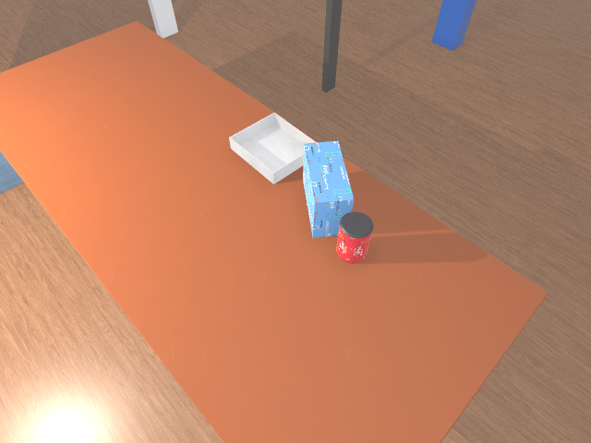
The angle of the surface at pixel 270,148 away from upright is 90 deg.
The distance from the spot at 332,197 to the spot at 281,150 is 13.9 in.
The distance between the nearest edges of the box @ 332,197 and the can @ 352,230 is 0.5 in.
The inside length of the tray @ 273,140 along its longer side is 7.6 in.
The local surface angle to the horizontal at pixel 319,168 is 0 deg.
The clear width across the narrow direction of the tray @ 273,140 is 6.6 in.
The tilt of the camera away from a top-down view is 38 deg.
